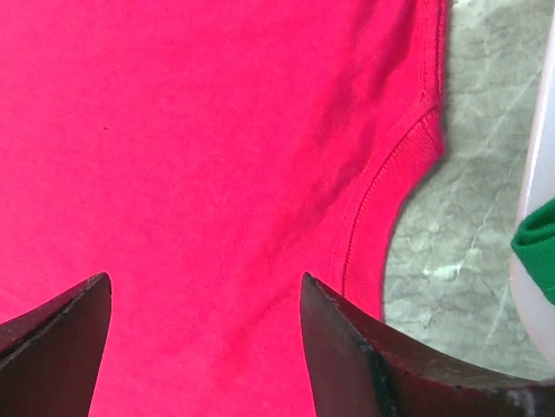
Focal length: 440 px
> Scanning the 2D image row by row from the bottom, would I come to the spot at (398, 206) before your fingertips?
No.
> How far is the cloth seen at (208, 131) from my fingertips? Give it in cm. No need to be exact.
Close to 16cm.
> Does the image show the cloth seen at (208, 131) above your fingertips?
Yes.
